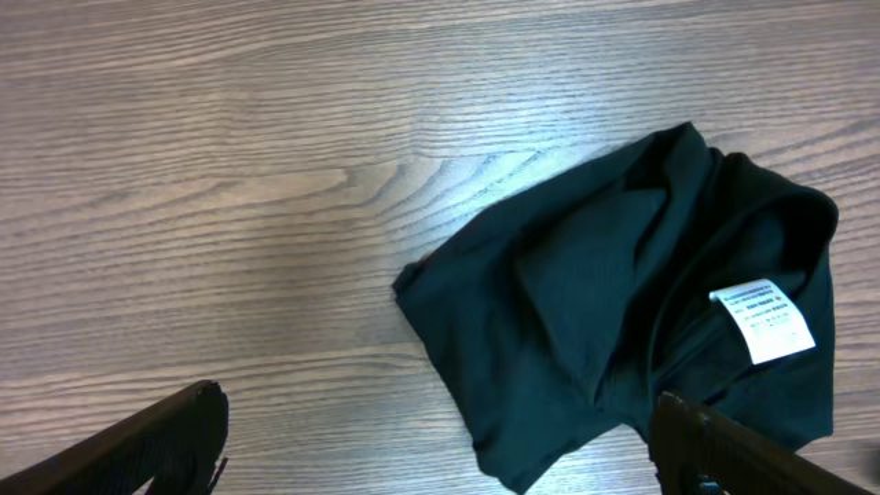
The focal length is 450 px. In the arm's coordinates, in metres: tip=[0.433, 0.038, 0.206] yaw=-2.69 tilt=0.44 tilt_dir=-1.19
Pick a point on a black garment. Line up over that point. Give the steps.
Black garment: pixel (567, 321)
Going straight down, the gripper lands at: (430, 292)
Gap right in the image ≈ 0.072 m
Gap up in the image ≈ -0.007 m
Image right, in the arm's axes = (cos(yaw), sin(yaw)) = (cos(-2.69), sin(-2.69)) = (-0.900, -0.436)
Image up, in the arm's axes = (-sin(yaw), cos(yaw)) = (0.436, -0.900)
Move = gap right · image right + gap up · image up = 0.072 · (-0.900, -0.436) + (-0.007) · (0.436, -0.900) = (-0.068, -0.025) m
Goal = tip + move = (0.433, 0.038) + (-0.068, -0.025) = (0.365, 0.013) m
Distance to move = √((-0.068)² + (-0.025)²) = 0.072 m
Lined up to begin with (within 0.02 m)? 0.072 ≥ 0.02, so no
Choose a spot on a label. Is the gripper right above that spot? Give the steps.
Label: pixel (765, 314)
Going straight down, the gripper lands at: (430, 292)
Gap right in the image ≈ 0.142 m
Gap up in the image ≈ 0.006 m, after correcting for the viewing angle (in raw pixels, the point is below the landing spot)
Image right, in the arm's axes = (cos(yaw), sin(yaw)) = (cos(-2.69), sin(-2.69)) = (-0.900, -0.436)
Image up, in the arm's axes = (-sin(yaw), cos(yaw)) = (0.436, -0.900)
Move = gap right · image right + gap up · image up = 0.142 · (-0.900, -0.436) + 0.006 · (0.436, -0.900) = (-0.125, -0.067) m
Goal = tip + move = (0.433, 0.038) + (-0.125, -0.067) = (0.308, -0.029) m
Distance to move = √((-0.125)² + (-0.067)²) = 0.142 m
Lined up (within 0.02 m)? 0.142 ≥ 0.02, so no
